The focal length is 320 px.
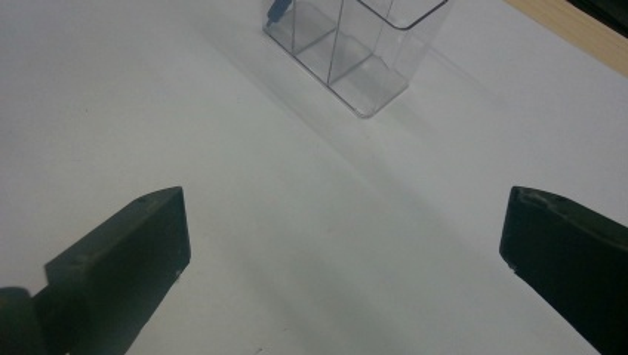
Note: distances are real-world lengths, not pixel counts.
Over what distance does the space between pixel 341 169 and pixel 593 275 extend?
0.17 metres

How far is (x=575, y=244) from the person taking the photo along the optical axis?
69 mm

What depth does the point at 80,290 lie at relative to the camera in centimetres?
5.5

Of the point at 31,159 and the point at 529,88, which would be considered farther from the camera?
the point at 529,88

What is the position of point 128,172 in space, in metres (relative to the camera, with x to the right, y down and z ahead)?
(-0.126, -0.003, 0.217)

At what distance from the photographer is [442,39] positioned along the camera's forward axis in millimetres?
295

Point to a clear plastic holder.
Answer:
(357, 49)

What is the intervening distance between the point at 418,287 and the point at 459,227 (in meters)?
0.05

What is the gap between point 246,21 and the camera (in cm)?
28.3

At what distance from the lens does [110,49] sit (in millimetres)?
259

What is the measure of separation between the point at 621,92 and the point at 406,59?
229 millimetres

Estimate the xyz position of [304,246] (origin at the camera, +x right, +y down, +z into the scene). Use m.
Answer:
(-0.006, 0.045, 0.208)

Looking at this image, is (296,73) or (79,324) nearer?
(79,324)

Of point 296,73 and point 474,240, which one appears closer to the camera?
point 474,240

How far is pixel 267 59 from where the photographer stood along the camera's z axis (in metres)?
0.27

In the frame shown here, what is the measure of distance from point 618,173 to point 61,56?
1.468ft

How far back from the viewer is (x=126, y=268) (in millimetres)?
66

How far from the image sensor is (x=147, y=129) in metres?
0.23
